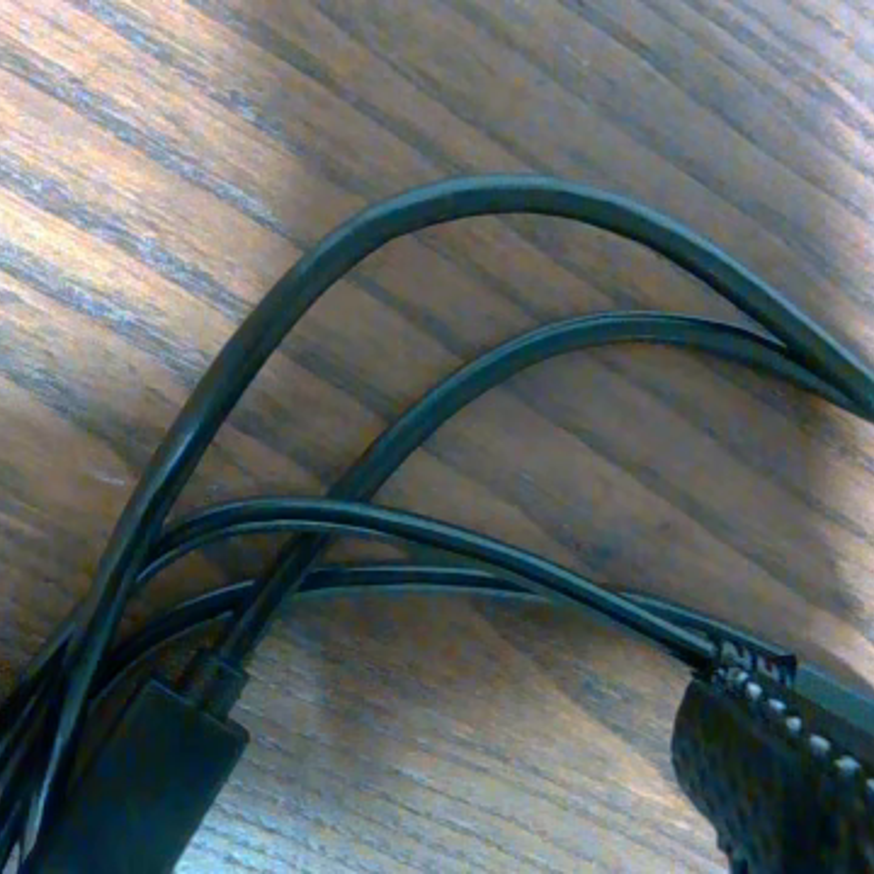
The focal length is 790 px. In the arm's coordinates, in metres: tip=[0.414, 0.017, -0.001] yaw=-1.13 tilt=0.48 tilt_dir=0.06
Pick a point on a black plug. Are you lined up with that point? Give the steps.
Black plug: pixel (161, 753)
Going straight down, the gripper lands at: (304, 687)
Error right in the image ≈ -0.019 m
Error up in the image ≈ -0.003 m
Image right, in the arm's axes = (cos(yaw), sin(yaw)) = (cos(-1.13), sin(-1.13)) = (0.427, -0.904)
Image up, in the arm's axes = (-sin(yaw), cos(yaw)) = (0.904, 0.427)
Move = error right × image right + error up × image up = -0.019 × (0.427, -0.904) + (-0.003) × (0.904, 0.427) = (-0.011, 0.016) m
New position = tip + move = (0.414, 0.017) + (-0.011, 0.016) = (0.403, 0.033) m
Distance to move = √((-0.011)² + 0.016²) = 0.019 m
Lined up (within 0.02 m)? 0.019 < 0.02, so yes
